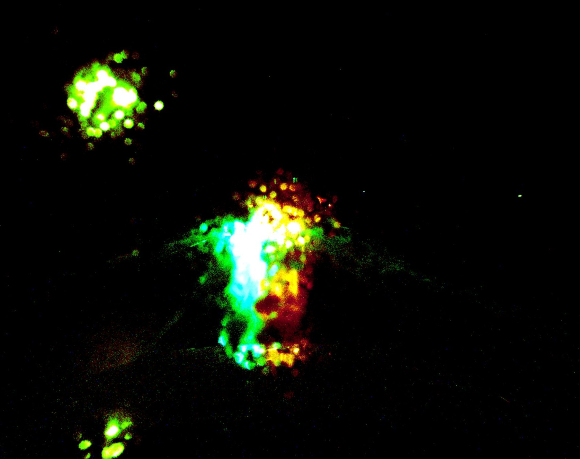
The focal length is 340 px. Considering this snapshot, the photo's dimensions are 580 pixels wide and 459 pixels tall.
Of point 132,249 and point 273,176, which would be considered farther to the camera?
point 273,176

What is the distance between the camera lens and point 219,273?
9091 mm

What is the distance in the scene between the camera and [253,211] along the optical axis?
61.4 metres

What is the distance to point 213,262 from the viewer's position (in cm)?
1126

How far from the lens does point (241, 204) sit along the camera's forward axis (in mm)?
60647

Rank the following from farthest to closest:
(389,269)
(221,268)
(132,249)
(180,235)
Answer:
(180,235), (132,249), (221,268), (389,269)

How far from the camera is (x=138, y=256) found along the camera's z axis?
1431 cm

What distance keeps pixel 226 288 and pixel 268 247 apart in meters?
6.38

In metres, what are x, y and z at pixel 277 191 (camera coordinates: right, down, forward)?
(-2.79, -8.22, 73.35)

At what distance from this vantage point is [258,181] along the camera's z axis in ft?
243

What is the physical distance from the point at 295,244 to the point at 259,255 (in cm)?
150

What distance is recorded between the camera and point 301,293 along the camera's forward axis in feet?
21.7

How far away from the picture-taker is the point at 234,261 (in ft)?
36.7

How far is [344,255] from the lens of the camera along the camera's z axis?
12402mm

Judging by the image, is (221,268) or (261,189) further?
(261,189)

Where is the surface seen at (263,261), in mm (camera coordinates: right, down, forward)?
(-1050, 1264, 13496)

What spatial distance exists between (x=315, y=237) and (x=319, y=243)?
4126mm

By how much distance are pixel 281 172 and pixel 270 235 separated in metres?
61.3

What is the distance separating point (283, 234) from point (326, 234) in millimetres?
8057

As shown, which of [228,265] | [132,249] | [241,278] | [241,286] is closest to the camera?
[241,286]

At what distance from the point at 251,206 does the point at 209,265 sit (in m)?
63.1

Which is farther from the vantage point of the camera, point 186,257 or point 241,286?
point 186,257

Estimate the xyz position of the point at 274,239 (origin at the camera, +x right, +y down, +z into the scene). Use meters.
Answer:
(-0.61, 0.38, 13.36)
